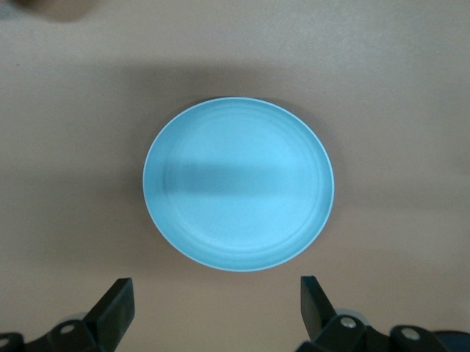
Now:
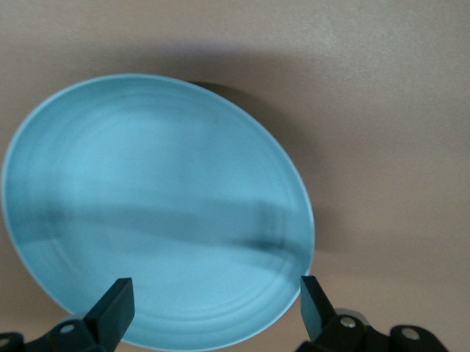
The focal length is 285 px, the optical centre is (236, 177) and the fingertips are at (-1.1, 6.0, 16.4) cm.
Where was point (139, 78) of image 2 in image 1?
[226, 99]
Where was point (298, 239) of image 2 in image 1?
[324, 187]
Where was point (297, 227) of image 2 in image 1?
[323, 182]
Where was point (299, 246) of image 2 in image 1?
[325, 191]
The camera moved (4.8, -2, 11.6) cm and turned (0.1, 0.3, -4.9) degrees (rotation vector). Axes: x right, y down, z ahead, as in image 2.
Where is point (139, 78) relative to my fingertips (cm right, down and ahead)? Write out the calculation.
Match in image 1: (226, 99)
Lens distortion: small
With the camera's turn undone = (226, 99) rotated by (-0.1, -0.3, 4.9) degrees = (231, 99)
Disparity in x = 231 - 139 = 92 px
Pixels from centre = 231 - 236 = -5 px
Depth = (focal length · move right - pixels from centre · move ahead) / disparity = (285 · 4.8 - (-5) · 11.6) / 92 = (1368 - (-58)) / 92 = 1426 / 92 = 15.5 cm
Right of the camera = (x - centre x) · depth / focal length = (139 - 236) · 15.5 / 285 = -5.3 cm
Down from the camera = (y - centre y) · depth / focal length = (78 - 177) · 15.5 / 285 = -5.4 cm
From the fingertips = (right, down, depth) - fingertips = (-5.3, -5.4, 15.5) - (-1.1, 6.0, 16.4) = (-4.2, -11.4, -0.9) cm
Between the fingers? no
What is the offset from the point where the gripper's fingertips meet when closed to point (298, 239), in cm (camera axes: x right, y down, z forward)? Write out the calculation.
Match in image 1: (324, 187)
Lens distortion: small
With the camera's turn undone = (324, 187) rotated by (-0.1, -0.3, 4.9) degrees = (321, 195)
Disparity in y = 195 - 239 = -44 px
Pixels from centre = 195 - 177 = 18 px
Depth = (focal length · move down - pixels from centre · move ahead) / disparity = (285 · (-2) - 18 · 11.6) / (-44) = (-570 - 208.8) / (-44) = -778.8 / (-44) = 17.7 cm
Right of the camera = (x - centre x) · depth / focal length = (298 - 236) · 17.7 / 285 = 3.9 cm
Down from the camera = (y - centre y) · depth / focal length = (239 - 177) · 17.7 / 285 = 3.9 cm
From the fingertips = (right, down, depth) - fingertips = (3.9, 3.9, 17.7) - (-1.1, 6.0, 16.4) = (5.0, -2.1, 1.3) cm
Between the fingers? no
